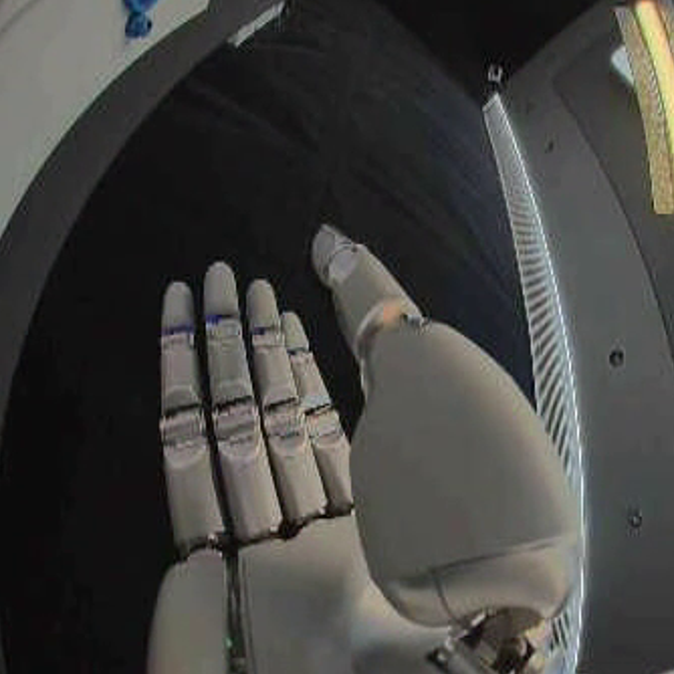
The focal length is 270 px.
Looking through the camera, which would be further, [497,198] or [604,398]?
[497,198]

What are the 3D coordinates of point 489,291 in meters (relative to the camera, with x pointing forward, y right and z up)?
(1.245, 0.778, 0.197)

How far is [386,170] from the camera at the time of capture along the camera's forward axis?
105.9 centimetres

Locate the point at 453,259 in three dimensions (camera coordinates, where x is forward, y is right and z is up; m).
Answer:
(1.148, 0.524, 0.292)

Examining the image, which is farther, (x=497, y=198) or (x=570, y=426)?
(x=497, y=198)

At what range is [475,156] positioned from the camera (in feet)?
5.24

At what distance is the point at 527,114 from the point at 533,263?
120.5 centimetres

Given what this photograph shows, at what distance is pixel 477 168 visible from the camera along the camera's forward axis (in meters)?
1.56

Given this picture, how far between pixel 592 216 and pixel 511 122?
115.9cm

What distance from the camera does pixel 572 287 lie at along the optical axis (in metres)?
1.17

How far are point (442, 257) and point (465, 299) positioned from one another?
18.4 centimetres

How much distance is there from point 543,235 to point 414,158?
0.99 meters

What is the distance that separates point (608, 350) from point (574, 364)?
20.4cm

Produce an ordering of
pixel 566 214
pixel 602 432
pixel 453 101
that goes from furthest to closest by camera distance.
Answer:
pixel 453 101, pixel 566 214, pixel 602 432

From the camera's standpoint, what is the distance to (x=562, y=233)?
127.2 cm

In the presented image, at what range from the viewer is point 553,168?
4.488 ft

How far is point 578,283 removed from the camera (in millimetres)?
1139

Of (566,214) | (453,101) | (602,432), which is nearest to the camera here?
(602,432)

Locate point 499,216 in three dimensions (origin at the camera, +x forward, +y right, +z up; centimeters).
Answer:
(154.3, 106.6, 66.7)

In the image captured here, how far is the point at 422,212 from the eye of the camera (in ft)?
3.66

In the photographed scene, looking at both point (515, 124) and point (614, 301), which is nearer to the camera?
point (614, 301)

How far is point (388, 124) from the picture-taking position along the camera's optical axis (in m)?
1.16

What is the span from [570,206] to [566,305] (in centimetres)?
55.5
